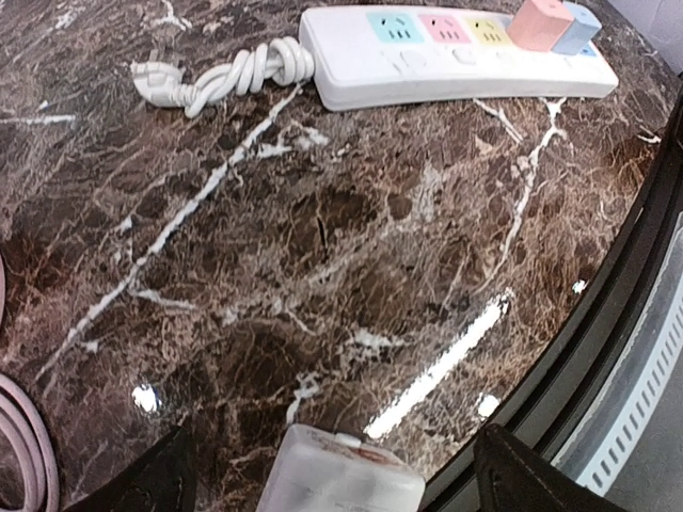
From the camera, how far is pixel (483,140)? 0.236 metres.
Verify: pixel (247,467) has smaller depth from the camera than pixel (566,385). Yes.
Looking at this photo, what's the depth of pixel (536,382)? 0.192 metres.
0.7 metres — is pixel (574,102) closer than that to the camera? Yes.
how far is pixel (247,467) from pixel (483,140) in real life 0.253 metres.
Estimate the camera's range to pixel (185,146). 0.204 metres.
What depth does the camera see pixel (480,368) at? 0.191 metres.
